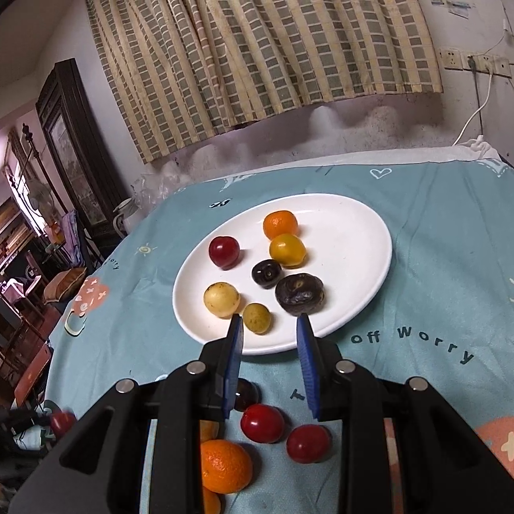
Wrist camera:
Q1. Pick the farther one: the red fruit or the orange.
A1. The red fruit.

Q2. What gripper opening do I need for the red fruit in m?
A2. About 0.041 m.

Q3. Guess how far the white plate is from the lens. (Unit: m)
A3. About 0.278 m.

